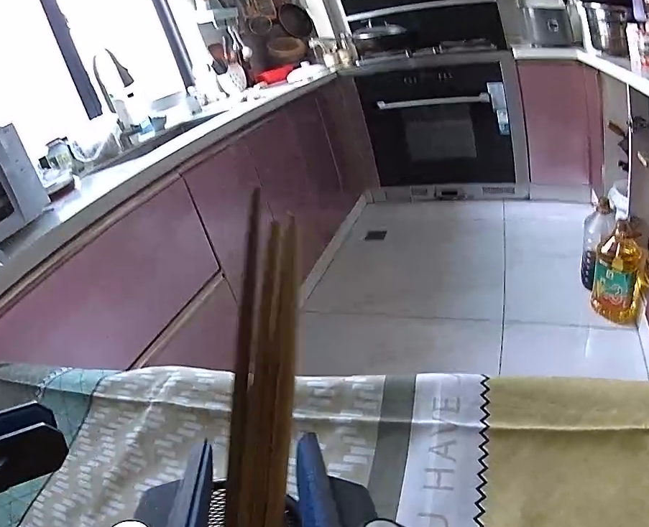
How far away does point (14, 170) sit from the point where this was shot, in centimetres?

76.6 centimetres.

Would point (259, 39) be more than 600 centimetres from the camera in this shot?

No.

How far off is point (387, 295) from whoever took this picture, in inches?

67.1 inches.

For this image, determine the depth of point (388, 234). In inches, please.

84.5 inches.

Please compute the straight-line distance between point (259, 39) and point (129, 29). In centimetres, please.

82.6 centimetres.

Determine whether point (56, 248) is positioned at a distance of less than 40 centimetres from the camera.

No.

